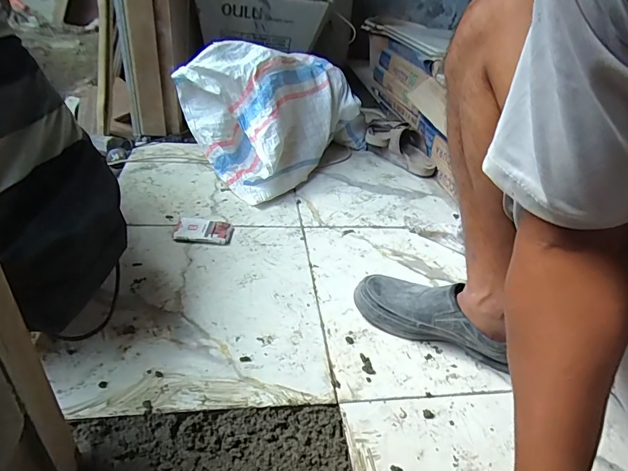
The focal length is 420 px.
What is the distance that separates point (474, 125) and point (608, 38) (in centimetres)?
25.9

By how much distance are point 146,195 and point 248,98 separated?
30.7cm

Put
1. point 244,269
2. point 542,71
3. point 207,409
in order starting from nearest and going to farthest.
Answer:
point 542,71, point 207,409, point 244,269

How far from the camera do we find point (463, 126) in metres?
0.48

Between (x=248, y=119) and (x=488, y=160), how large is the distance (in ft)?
2.25

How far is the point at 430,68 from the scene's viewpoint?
1.14 m

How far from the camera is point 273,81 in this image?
92.7 cm

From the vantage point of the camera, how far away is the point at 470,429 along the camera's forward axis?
526 mm

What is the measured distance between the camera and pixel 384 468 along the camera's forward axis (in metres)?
0.48

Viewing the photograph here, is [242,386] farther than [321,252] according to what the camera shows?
No

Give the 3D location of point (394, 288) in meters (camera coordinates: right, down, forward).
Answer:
(0.126, 0.082, 0.655)

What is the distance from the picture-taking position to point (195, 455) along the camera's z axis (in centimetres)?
47.5

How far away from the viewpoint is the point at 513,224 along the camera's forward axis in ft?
1.63

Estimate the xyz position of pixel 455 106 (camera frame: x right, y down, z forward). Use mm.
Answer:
(166, -152, 491)

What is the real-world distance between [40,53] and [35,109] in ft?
5.52

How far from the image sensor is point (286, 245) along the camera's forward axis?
804 millimetres

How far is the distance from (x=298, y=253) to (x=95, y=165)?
374 millimetres

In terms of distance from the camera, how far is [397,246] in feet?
2.73

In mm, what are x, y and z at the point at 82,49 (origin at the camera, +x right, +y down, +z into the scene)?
(-1023, -822, 1840)

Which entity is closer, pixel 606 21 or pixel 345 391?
pixel 606 21

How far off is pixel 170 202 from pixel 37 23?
6.401 ft

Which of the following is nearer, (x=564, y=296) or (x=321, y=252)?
(x=564, y=296)

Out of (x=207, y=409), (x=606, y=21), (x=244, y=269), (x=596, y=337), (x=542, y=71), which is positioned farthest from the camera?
(x=244, y=269)
